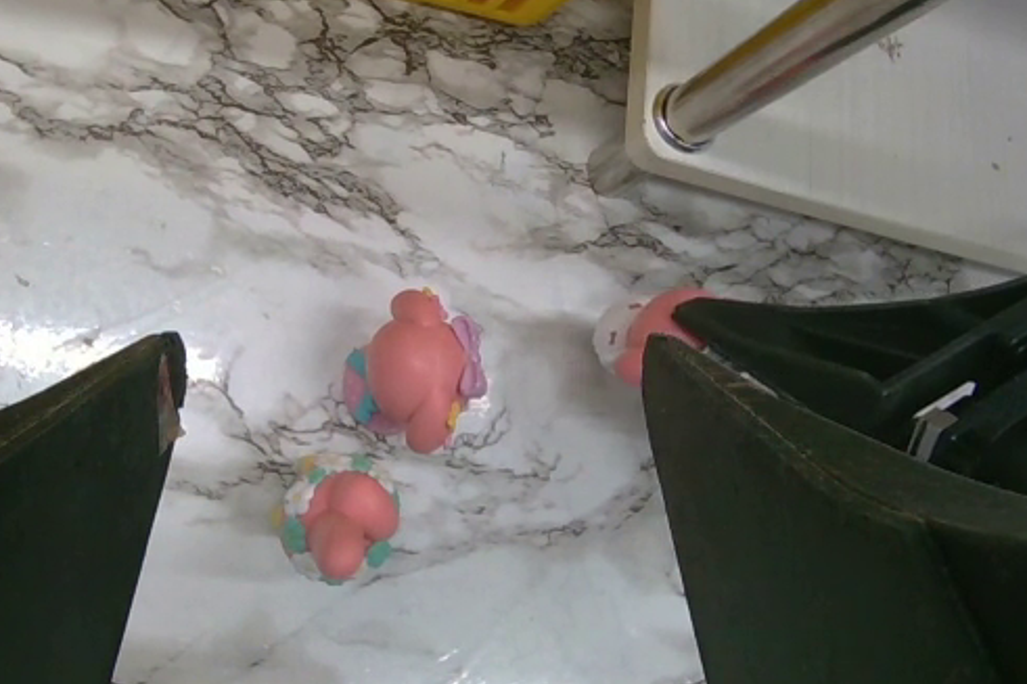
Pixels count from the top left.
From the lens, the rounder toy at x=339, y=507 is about 10 inches away.
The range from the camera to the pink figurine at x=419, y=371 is 11 inches.
